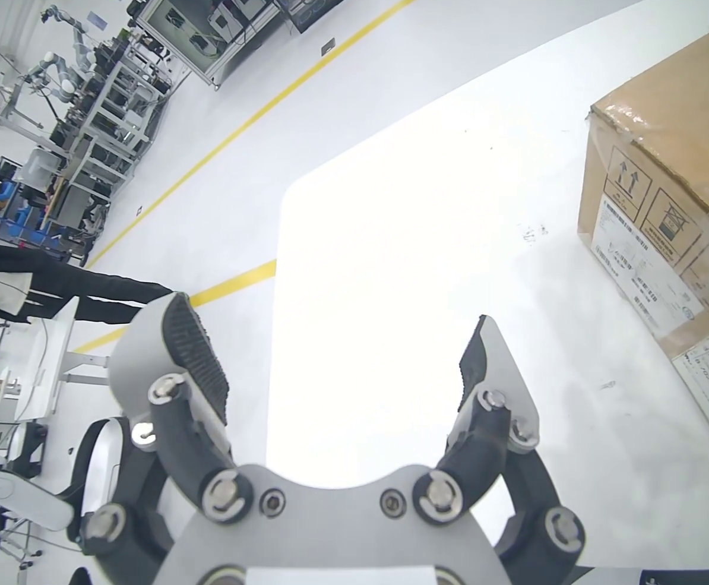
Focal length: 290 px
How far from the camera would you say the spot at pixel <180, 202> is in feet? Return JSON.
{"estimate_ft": 8.0}
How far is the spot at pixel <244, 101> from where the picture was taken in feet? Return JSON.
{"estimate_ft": 7.8}
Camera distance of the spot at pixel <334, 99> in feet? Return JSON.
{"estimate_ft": 5.6}
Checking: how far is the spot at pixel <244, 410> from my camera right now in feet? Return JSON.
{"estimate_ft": 4.2}
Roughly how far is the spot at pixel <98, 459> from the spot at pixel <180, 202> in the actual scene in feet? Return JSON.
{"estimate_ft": 6.8}
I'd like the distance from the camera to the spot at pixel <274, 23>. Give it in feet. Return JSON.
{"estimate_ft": 8.4}
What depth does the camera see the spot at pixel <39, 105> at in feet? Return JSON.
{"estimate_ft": 10.8}
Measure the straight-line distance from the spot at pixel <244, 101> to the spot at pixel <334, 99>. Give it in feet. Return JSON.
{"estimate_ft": 3.9}
